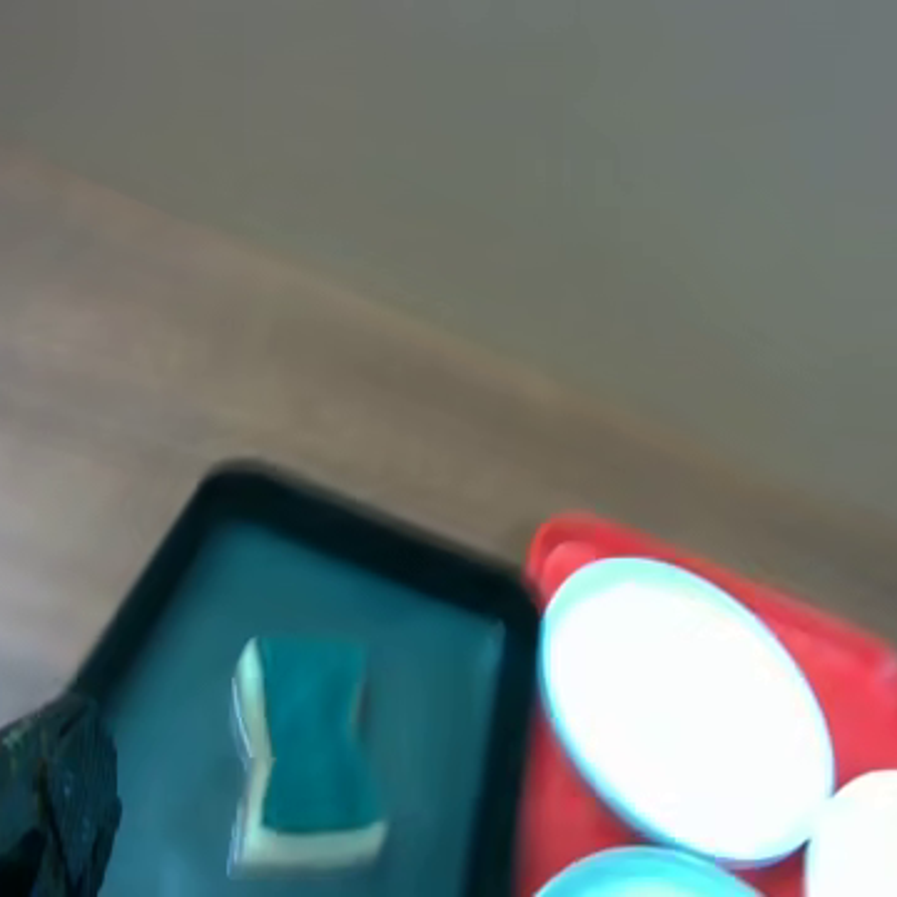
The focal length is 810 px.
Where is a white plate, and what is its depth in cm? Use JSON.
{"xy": [678, 698], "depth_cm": 47.6}
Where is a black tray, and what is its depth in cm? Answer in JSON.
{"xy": [280, 561], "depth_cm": 42.5}
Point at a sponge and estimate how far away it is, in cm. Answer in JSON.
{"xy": [307, 823], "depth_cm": 31.2}
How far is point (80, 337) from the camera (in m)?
0.487
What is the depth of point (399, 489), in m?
0.510
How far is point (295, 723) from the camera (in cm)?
33.9
